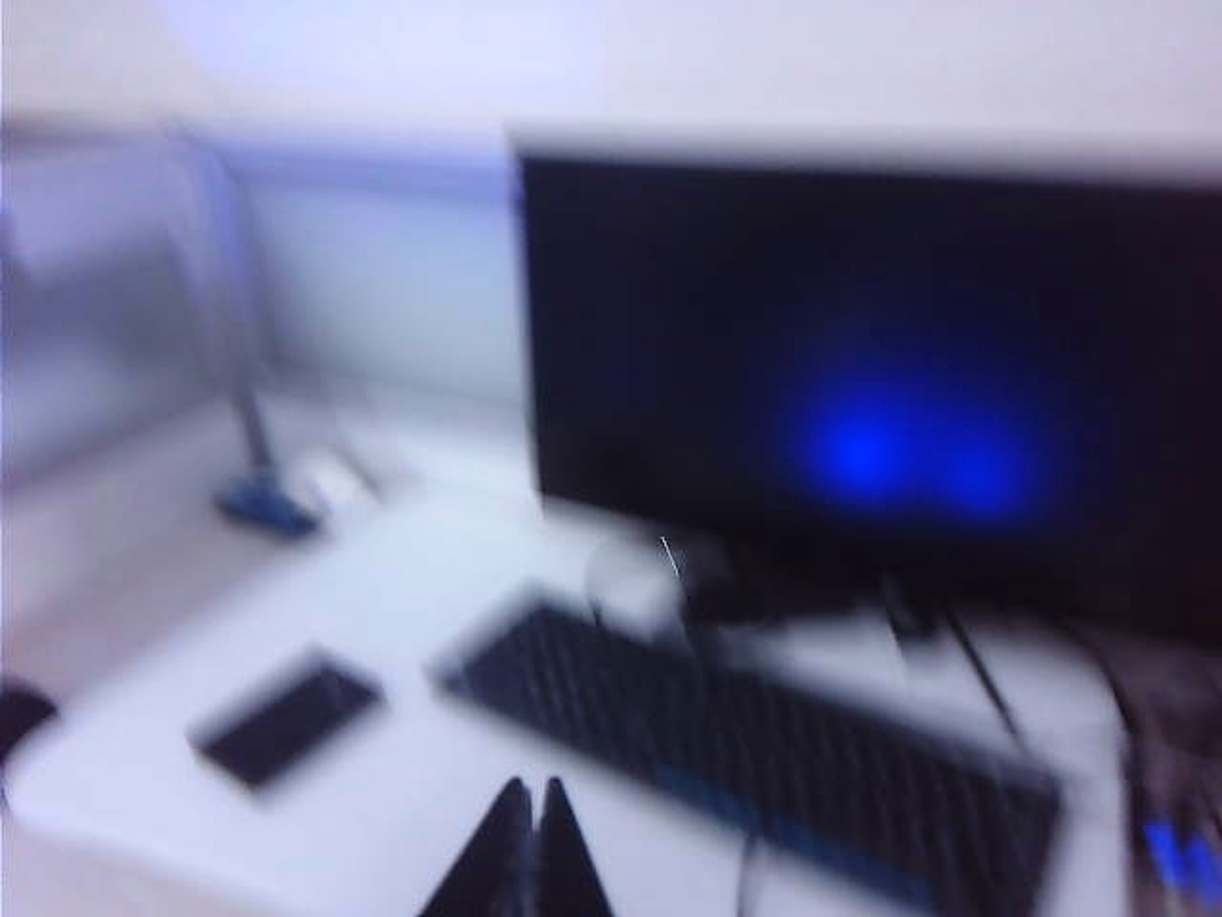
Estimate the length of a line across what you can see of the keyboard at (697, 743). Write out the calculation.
True size ≈ 42.2 cm
Edge pixels: (457, 665), (1046, 857)
Size in pixels = √((1046 − 457)² + (857 − 665)²) = 620 px
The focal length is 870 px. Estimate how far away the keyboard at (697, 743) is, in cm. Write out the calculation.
Distance = focal length × true size ÷ size in pixels = 870 × 42.2 ÷ 620 = 59.2 cm
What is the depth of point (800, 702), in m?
0.636
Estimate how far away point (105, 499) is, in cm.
90.4
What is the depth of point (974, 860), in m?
0.516
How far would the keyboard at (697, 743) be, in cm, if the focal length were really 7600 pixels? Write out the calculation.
Distance = focal length × true size ÷ size in pixels = 7600 × 42.2 ÷ 620 = 517.3 cm
